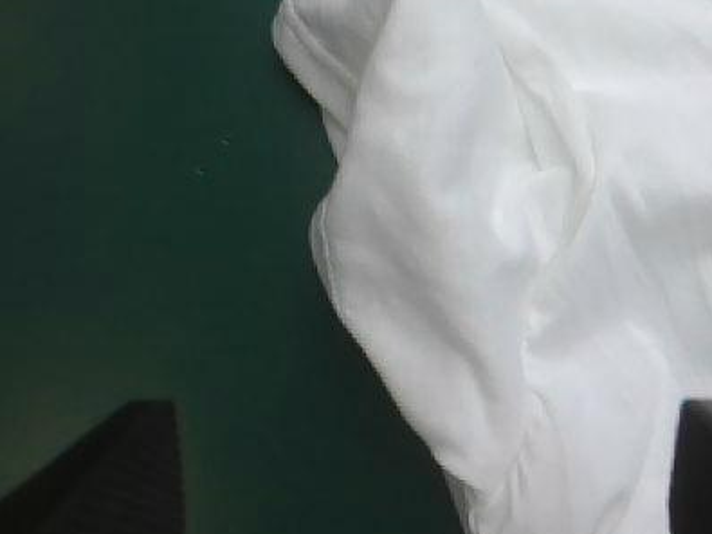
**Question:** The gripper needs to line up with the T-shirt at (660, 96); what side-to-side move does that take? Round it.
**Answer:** right 8 cm

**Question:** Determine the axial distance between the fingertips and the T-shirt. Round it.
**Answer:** 20 cm

